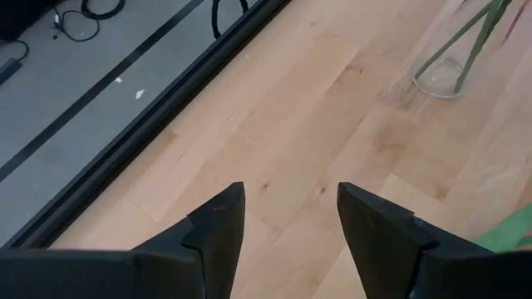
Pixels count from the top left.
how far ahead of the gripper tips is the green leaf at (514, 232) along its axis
Estimated 0.067 m.
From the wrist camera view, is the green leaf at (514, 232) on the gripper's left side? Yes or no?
no
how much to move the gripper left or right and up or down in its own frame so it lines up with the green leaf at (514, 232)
Move 0.169 m to the right and 0.066 m down.
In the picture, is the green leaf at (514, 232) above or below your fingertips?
The green leaf at (514, 232) appears below the fingertips in the picture.
